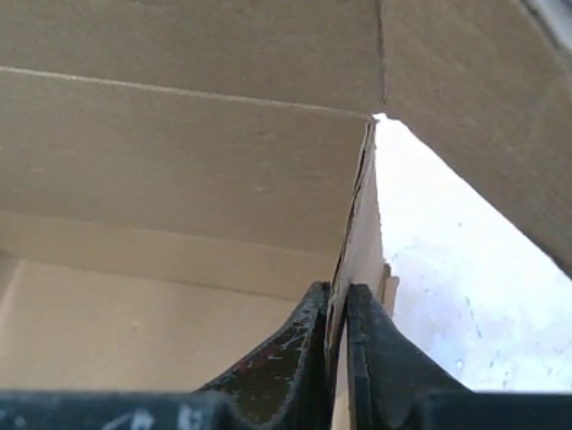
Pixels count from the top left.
<question>Tell which is farther away: the surface at 112,236 or the surface at 83,301. Reply in plain English.</question>
<answer>Between the surface at 83,301 and the surface at 112,236, the one that lies farther from the camera is the surface at 83,301.</answer>
<question>When you look at this photo, can you tell me which of the two, the surface at 5,350 or the surface at 453,414, is positioned farther away from the camera that took it? Reply in plain English.</question>
<answer>Looking at the surface at 5,350 and the surface at 453,414, the one further back is the surface at 5,350.</answer>
<question>Which is more close to camera, the surface at 395,388 or the surface at 57,323? Reply in plain English.</question>
<answer>Between the surface at 395,388 and the surface at 57,323, the one more in the foreground is the surface at 395,388.</answer>
<question>the depth at the surface at 2,26? Round it. Reply in plain English.</question>
<answer>The depth of the surface at 2,26 is 0.15m.</answer>
